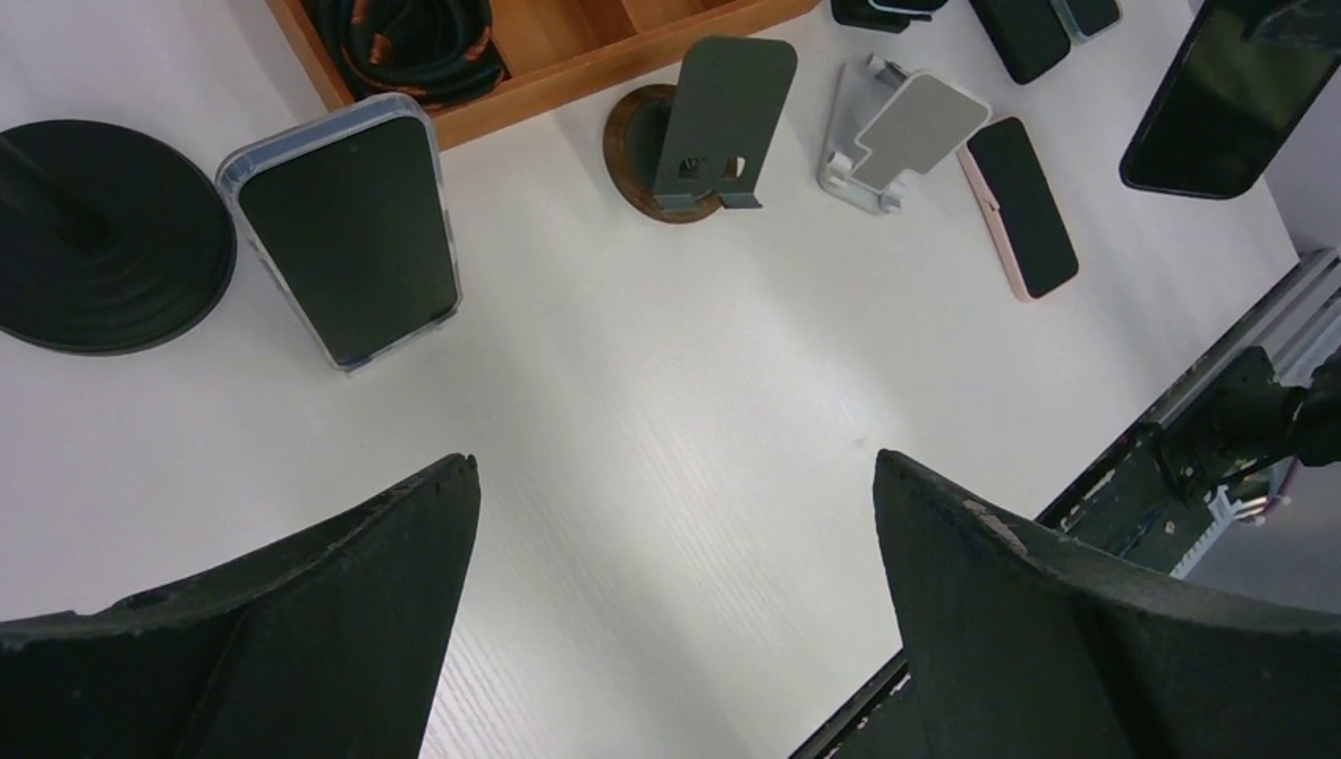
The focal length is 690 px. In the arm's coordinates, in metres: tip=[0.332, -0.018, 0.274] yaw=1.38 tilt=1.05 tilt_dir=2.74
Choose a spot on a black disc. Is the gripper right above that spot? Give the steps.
Black disc: at (100, 301)
Where the gripper would land: (519, 469)
Gap right in the image ≈ -0.198 m
Gap up in the image ≈ 0.078 m
Image right, in the arm's axes = (cos(yaw), sin(yaw)) = (cos(1.38), sin(1.38)) = (0.190, 0.982)
Image up, in the arm's axes = (-sin(yaw), cos(yaw)) = (-0.982, 0.190)
Move = gap right × image right + gap up × image up = -0.198 × (0.190, 0.982) + 0.078 × (-0.982, 0.190) = (-0.114, -0.180) m
New position = tip + move = (0.332, -0.018) + (-0.114, -0.180) = (0.218, -0.198) m
Distance to move = √((-0.114)² + (-0.180)²) = 0.213 m
Lined up (within 0.02 m)? 0.213 ≥ 0.02, so no
